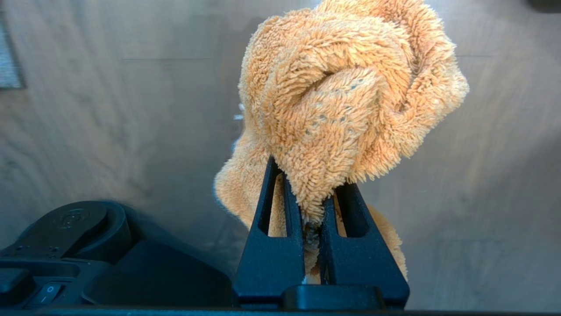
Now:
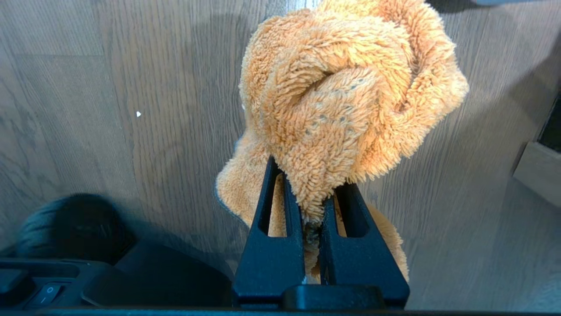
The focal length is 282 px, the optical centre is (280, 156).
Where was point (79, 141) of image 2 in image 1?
[174, 145]
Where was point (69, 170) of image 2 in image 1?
[159, 173]
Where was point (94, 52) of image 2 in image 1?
[202, 55]
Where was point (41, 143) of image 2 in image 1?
[135, 146]
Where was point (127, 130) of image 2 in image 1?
[225, 133]
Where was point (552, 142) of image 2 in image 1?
out of view
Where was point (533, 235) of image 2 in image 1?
out of view
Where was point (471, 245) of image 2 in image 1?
[557, 245]
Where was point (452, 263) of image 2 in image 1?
[535, 262]
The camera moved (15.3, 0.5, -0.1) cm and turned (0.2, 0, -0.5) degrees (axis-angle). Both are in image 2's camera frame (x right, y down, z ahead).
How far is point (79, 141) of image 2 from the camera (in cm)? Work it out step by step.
In image 1: (174, 145)
Lens distortion: small
With the camera's turn undone = (174, 145) rotated by (-0.2, 0, 0.5) degrees = (174, 145)
Disparity in x = 174 - 79 = 95 px
Pixels from centre = 174 - 280 = -106 px
Depth = (focal length * move right - pixels from centre * move ahead) / disparity = (282 * 15.3 - (-106) * (-0.1)) / 95 = (4314.6 - 10.6) / 95 = 4304 / 95 = 45.3 cm
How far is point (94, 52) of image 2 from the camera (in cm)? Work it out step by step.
In image 1: (202, 55)
Lens distortion: small
With the camera's turn undone = (202, 55) rotated by (-0.2, 0, 0.5) degrees = (203, 55)
Disparity in x = 203 - 94 = 109 px
Pixels from centre = 203 - 280 = -77 px
Depth = (focal length * move right - pixels from centre * move ahead) / disparity = (282 * 15.3 - (-77) * (-0.1)) / 109 = (4314.6 - 7.7) / 109 = 4306.9 / 109 = 39.5 cm
